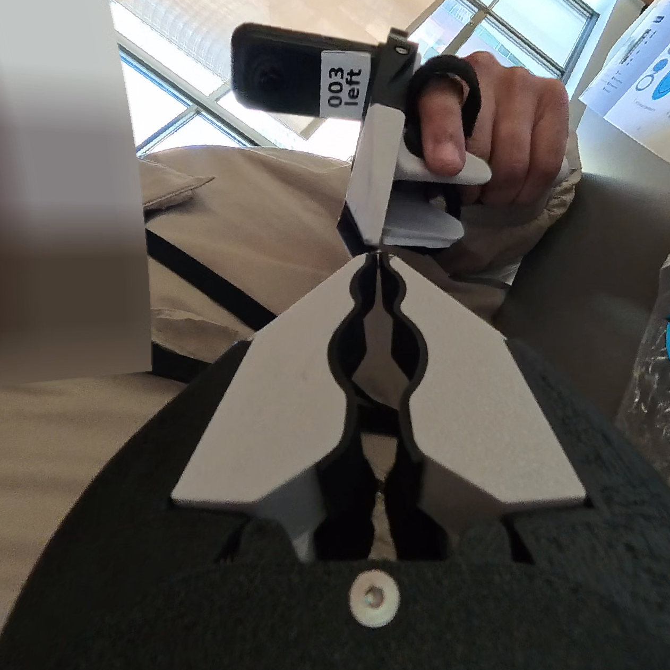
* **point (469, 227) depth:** 318 millimetres.
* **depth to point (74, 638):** 56 millimetres.
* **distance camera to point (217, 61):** 2099 millimetres.
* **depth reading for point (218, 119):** 2119 millimetres.
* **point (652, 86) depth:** 317 millimetres.
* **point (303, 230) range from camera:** 325 millimetres.
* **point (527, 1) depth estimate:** 3429 millimetres.
